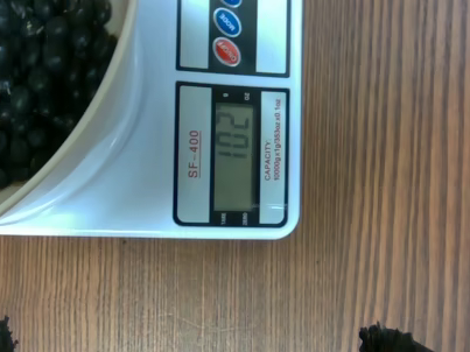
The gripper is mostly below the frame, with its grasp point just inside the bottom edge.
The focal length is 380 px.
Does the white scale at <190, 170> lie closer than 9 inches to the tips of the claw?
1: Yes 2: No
1
